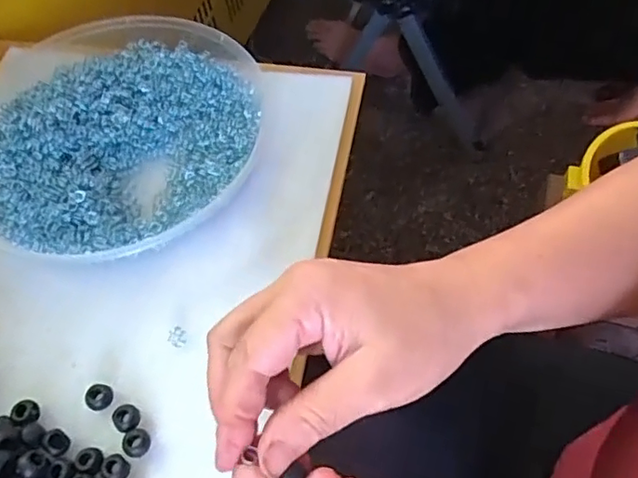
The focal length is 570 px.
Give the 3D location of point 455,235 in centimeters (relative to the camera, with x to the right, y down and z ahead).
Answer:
(25.8, -0.6, 108.5)

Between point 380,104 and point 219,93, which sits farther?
point 380,104

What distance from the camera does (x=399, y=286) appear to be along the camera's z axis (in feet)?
0.82

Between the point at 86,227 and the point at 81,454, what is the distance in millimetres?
152

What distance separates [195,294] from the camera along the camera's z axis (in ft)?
1.28

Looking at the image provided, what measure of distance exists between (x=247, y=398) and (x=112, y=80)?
34.5cm

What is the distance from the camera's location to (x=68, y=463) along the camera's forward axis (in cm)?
33.8

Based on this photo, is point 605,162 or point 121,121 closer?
point 121,121

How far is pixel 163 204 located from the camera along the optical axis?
428 mm

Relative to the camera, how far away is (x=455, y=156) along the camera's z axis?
1.18m

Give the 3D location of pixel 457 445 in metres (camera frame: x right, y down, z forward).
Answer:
(0.110, 0.164, 0.459)

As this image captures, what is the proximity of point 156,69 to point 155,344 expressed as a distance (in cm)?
25.1

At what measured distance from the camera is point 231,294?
395mm

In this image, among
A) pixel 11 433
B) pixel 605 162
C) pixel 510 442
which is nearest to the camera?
pixel 11 433

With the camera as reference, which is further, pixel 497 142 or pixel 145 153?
pixel 497 142

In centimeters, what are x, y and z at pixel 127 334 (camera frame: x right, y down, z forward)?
(-12.6, 6.3, 38.0)

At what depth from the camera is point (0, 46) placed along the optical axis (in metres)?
0.60

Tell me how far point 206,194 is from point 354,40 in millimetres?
999

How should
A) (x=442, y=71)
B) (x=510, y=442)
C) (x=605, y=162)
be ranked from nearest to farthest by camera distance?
(x=510, y=442) → (x=605, y=162) → (x=442, y=71)

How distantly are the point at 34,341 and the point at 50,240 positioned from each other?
7.0 centimetres

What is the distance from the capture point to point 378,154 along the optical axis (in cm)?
115.8

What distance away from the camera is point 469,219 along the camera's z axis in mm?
1099

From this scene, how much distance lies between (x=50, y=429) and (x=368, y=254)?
0.77 metres
